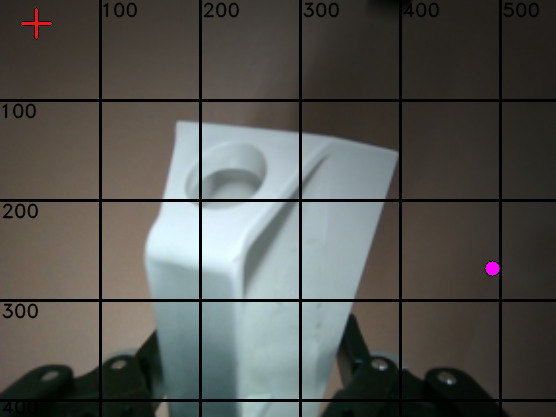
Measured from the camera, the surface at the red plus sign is 45.9 cm away.
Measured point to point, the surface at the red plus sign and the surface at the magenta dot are 76.1 cm apart.
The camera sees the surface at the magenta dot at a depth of 53.4 cm.
